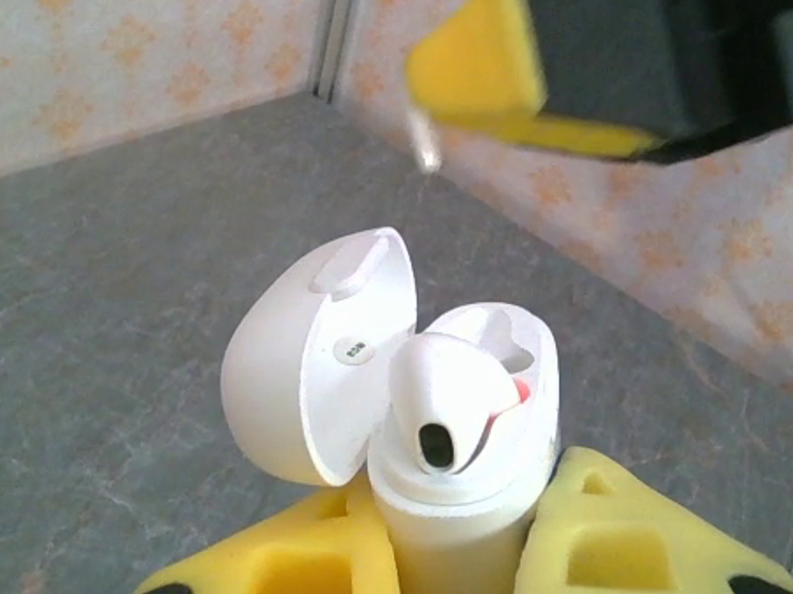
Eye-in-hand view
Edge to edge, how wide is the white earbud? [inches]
The physical width of the white earbud comes out to 0.5 in.
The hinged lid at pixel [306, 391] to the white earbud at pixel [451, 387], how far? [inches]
The hinged lid at pixel [306, 391] and the white earbud at pixel [451, 387] are 0.6 in apart.
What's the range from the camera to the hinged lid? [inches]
The range from the camera to the hinged lid is 2.8 in.
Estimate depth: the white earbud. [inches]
The white earbud has a depth from the camera of 2.9 in.
